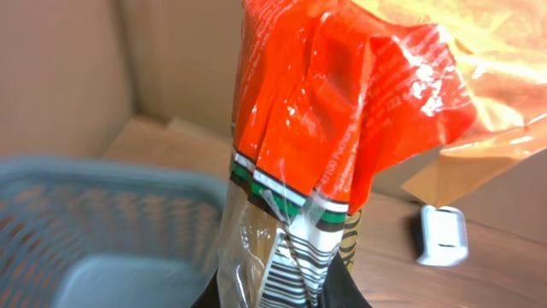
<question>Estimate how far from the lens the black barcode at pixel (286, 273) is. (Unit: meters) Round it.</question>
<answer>0.07</answer>
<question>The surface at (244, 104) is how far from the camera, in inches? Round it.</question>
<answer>3</answer>
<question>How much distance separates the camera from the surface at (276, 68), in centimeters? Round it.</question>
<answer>7</answer>
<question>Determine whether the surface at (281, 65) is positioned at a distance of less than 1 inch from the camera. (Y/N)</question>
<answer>N</answer>
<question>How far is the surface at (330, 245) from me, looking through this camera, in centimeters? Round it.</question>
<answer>6</answer>
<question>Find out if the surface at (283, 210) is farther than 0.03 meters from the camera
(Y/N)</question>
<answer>Y</answer>
